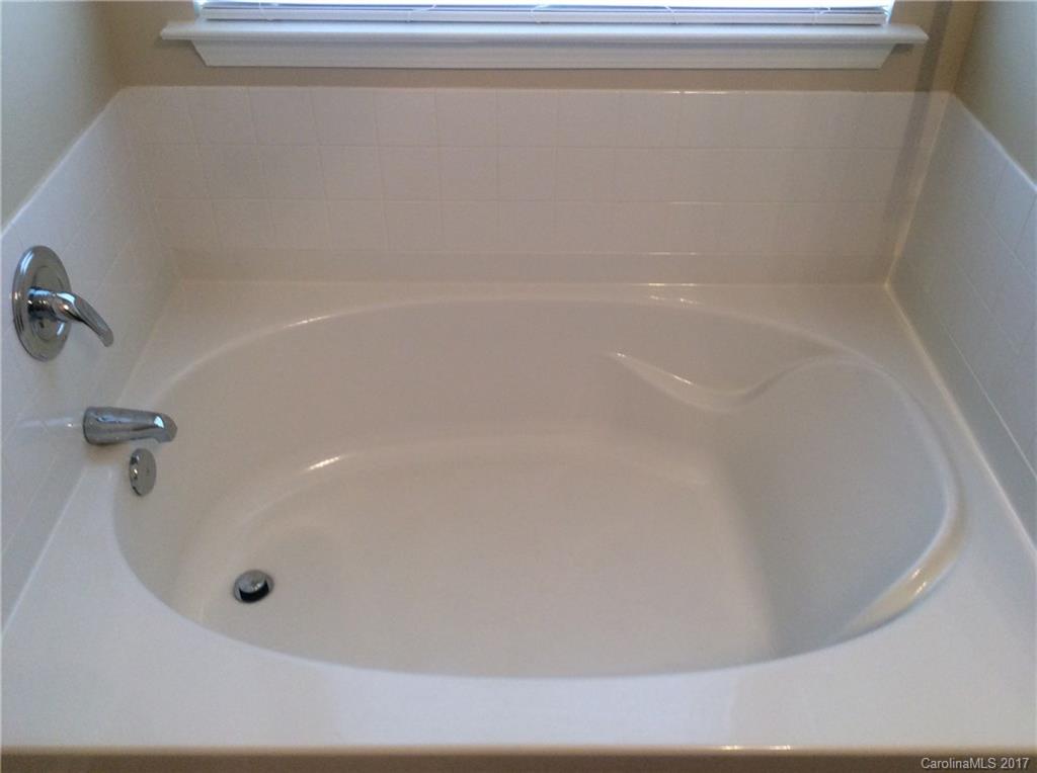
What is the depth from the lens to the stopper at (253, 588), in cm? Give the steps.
Opposite edges: (232, 586), (273, 586)
Physical size across the line of sight: about 7.7 cm
Apparent size = 273 - 232 = 41 px
Focal length: about 960 px
Depth = focal length * physical size / apparent size = 960 * 7.7 / 41 = 180.3 cm
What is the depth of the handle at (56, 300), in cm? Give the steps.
Opposite edges: (35, 245), (109, 346)
Physical size across the line of sight: about 18.3 cm
Apparent size = sqrt((109 - 35)^2 + (346 - 245)^2) = 125 px
Depth = focal length * physical size / apparent size = 960 * 18.3 / 125 = 140.5 cm
